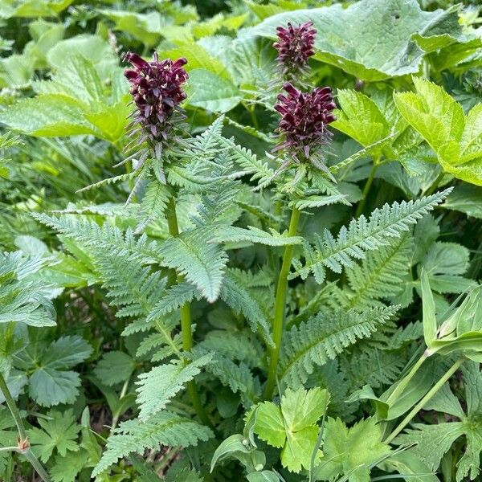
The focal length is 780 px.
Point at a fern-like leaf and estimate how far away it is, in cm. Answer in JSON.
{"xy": [365, 236], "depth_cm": 50.0}
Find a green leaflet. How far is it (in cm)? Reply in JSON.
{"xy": [152, 437], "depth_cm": 49.7}
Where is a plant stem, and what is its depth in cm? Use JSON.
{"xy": [186, 320], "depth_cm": 52.9}
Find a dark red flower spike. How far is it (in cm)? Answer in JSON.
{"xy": [155, 93], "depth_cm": 46.0}
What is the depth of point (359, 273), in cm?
60.2
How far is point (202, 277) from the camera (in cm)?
43.9
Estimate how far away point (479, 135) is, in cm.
58.9
